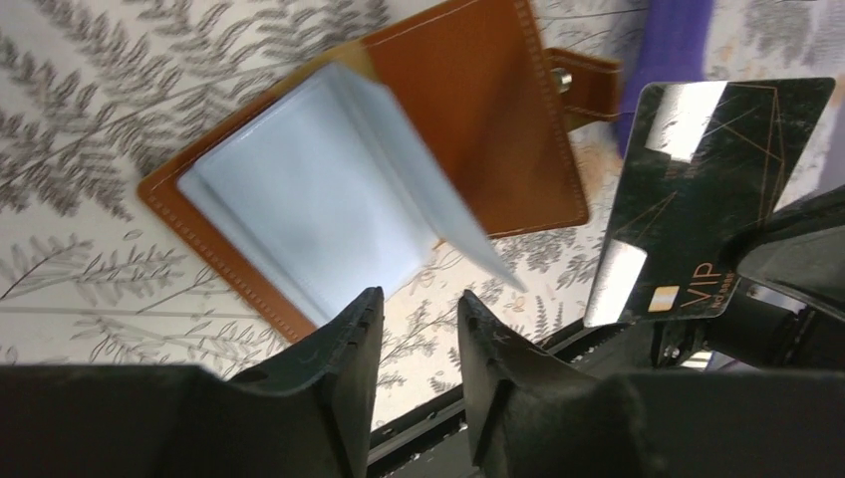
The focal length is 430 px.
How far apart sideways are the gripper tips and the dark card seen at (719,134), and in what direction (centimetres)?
8.3 cm right.
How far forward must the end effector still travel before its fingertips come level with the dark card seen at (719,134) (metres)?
0.016 m.
